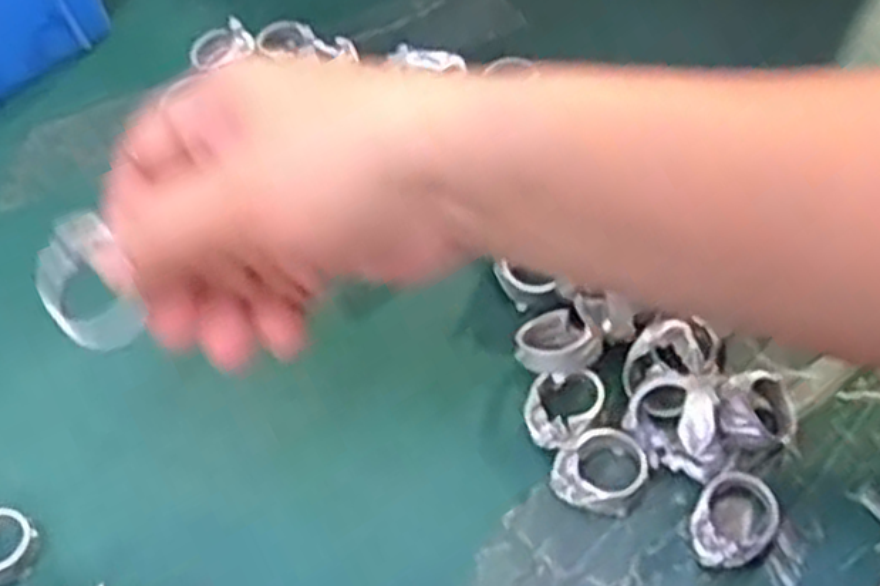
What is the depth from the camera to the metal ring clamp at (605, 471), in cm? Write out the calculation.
Edges: (550, 472), (649, 472)
True size across the line of sight ≈ 3.2 cm
Size in the image = 649 - 550 = 99 px
Focal length ≈ 1040 px
Depth = focal length × true size / size in the image = 1040 × 3.2 / 99 = 33.6 cm
